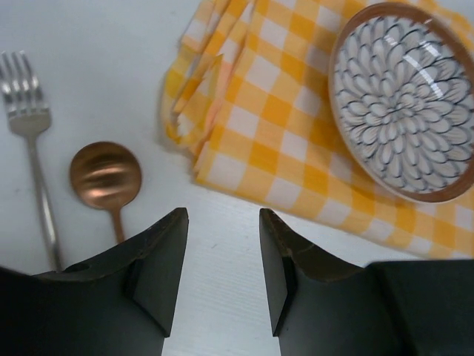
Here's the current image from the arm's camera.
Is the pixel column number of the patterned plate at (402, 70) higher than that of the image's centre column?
Yes.

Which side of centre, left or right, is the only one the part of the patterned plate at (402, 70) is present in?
Right.

